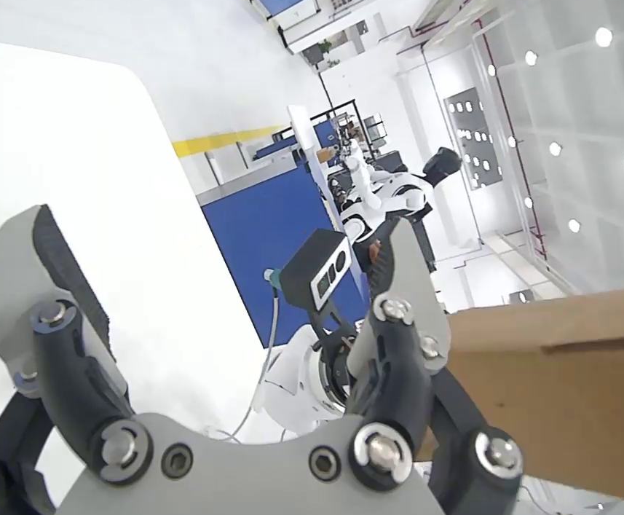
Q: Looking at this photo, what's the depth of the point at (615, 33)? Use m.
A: approximately 6.086 m
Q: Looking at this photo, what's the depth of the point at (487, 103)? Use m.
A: approximately 8.066 m
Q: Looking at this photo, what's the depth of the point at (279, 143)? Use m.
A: approximately 3.154 m
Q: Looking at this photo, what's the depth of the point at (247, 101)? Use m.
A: approximately 3.470 m
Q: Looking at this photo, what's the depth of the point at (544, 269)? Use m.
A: approximately 9.079 m
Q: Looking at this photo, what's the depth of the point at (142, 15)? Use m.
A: approximately 1.880 m
